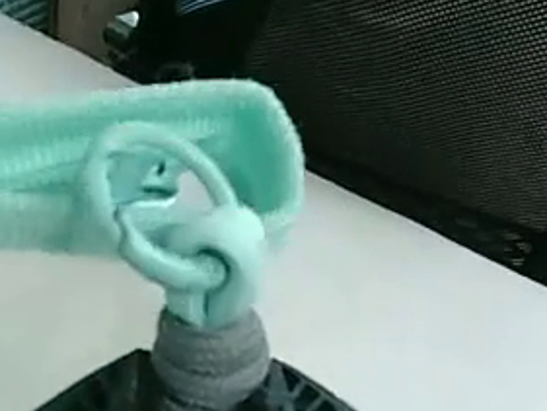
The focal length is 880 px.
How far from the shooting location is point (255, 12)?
2.326 ft

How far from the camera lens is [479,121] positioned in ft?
2.188

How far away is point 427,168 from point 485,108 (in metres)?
0.078

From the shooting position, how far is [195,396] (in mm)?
121

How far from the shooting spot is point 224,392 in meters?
0.121

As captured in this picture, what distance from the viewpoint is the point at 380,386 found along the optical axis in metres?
0.403

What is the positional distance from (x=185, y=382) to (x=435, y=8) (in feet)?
1.784

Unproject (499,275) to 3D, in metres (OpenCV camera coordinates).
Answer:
(0.125, 0.039, 0.491)

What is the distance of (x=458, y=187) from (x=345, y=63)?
0.441 ft

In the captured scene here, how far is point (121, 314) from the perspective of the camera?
38.4 centimetres

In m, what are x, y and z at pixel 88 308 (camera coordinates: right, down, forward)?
(-0.082, 0.045, 0.382)

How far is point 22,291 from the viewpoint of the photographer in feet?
1.236

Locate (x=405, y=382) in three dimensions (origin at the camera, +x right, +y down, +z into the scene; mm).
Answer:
(62, 83, 409)

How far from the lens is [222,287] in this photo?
11.4 centimetres

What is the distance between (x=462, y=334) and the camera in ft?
1.467
